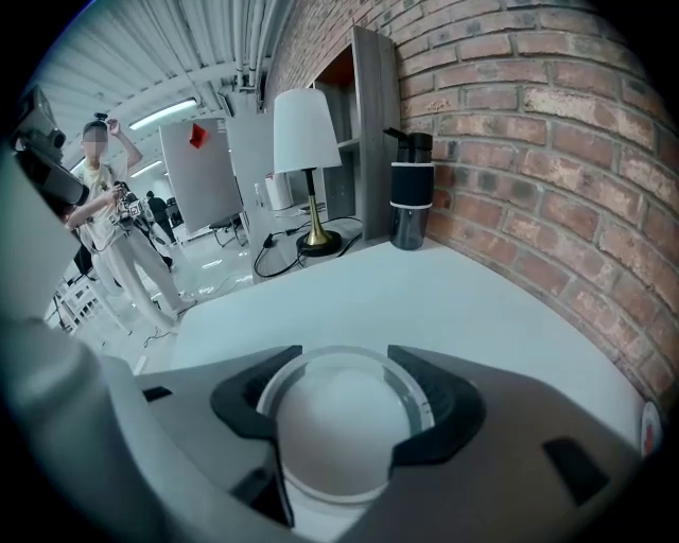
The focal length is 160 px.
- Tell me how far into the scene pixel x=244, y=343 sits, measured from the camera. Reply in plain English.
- The depth of pixel x=244, y=343 is 19.5 cm.
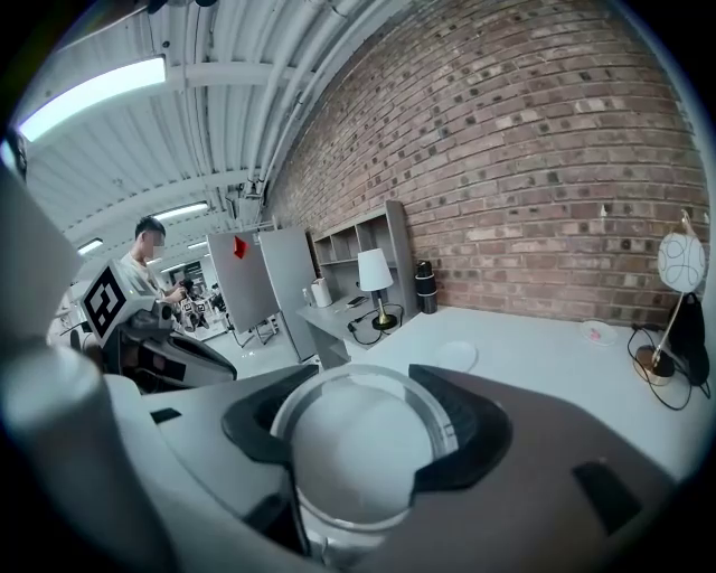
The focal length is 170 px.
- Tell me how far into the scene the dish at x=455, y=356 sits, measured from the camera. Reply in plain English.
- The depth of the dish at x=455, y=356 is 47.4 cm.
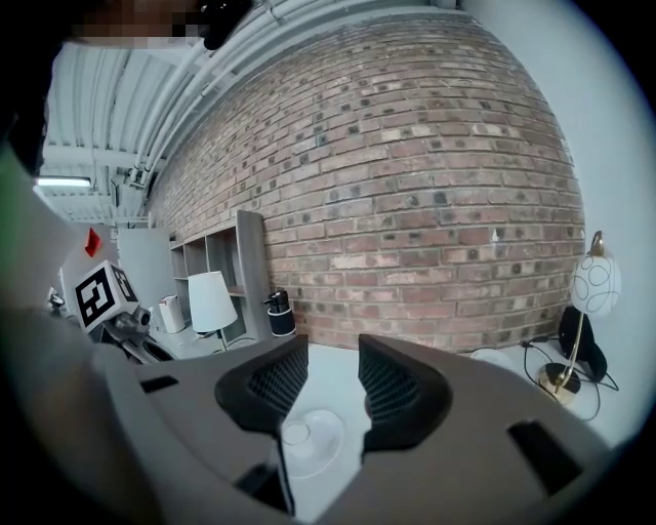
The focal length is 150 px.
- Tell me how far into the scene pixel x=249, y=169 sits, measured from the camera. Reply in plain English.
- The depth of pixel x=249, y=169 is 66.1 cm.
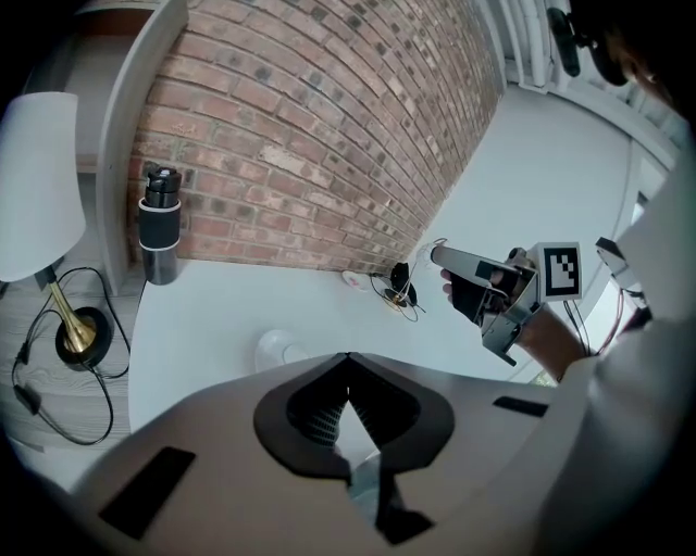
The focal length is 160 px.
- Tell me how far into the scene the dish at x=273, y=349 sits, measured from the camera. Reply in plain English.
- The depth of the dish at x=273, y=349 is 31.8 cm.
